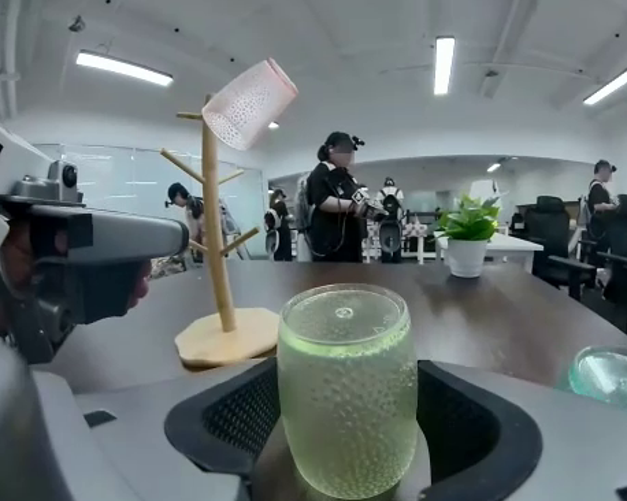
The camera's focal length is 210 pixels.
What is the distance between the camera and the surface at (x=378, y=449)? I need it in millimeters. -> ~66 mm.
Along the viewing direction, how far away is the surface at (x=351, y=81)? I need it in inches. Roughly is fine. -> ~130 in.
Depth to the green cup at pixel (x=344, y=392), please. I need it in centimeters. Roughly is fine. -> ~7 cm.
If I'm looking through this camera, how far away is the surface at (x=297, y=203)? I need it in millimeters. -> ~1395 mm.
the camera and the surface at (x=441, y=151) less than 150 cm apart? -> No.
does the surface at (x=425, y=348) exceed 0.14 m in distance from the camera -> Yes.
